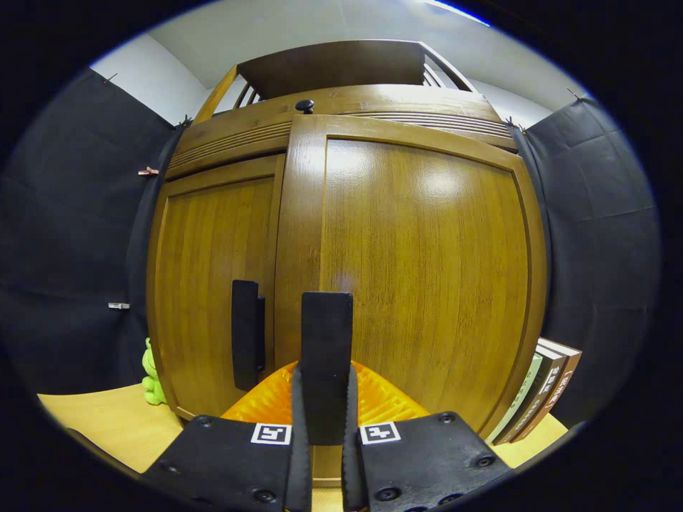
closer: the spot at (340, 301) or the spot at (467, 148) = The spot at (340, 301)
range to the spot at (149, 380) = 336 mm
the spot at (207, 318) / the spot at (149, 380) distance = 419 mm
camera range gap the spot at (207, 318) over the spot at (407, 375) = 93 mm
depth at the spot at (287, 332) = 155 mm
the spot at (415, 272) observed depth = 170 mm
Distance (the spot at (467, 148), the spot at (407, 375)) = 245 mm
